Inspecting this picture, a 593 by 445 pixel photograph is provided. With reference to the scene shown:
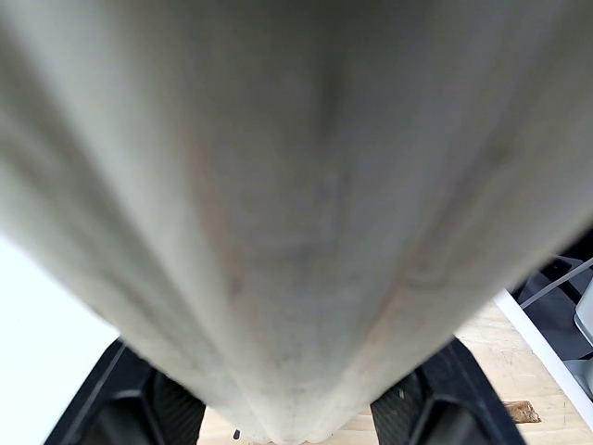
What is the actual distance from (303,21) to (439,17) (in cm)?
1.3

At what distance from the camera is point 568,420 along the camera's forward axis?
14.5 centimetres

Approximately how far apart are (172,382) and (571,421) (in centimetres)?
20.2

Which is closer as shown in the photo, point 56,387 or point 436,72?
point 436,72

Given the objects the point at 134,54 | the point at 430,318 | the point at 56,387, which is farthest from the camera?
the point at 56,387

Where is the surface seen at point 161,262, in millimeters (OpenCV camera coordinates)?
(-22, 3, 45)

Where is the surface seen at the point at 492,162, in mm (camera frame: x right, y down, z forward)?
(26, -11, 37)

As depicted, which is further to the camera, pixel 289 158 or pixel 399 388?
pixel 399 388

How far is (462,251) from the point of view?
0.044m

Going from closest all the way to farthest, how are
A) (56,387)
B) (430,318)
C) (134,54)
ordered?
(134,54) → (430,318) → (56,387)

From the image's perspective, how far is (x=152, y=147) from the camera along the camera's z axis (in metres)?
0.036

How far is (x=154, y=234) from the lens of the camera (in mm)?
43

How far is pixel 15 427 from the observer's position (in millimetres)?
139

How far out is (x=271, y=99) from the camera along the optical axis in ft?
0.107

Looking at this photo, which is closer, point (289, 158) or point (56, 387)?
point (289, 158)

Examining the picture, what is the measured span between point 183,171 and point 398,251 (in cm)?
3.3

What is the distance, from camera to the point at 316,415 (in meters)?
0.068

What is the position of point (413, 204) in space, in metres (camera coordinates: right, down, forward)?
(0.016, -0.005, 0.039)

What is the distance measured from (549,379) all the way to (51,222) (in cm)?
23.0

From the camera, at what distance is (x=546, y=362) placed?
0.224 meters

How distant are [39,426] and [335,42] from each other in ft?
0.695

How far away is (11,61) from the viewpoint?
0.116 ft

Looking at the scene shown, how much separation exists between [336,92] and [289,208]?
15 mm
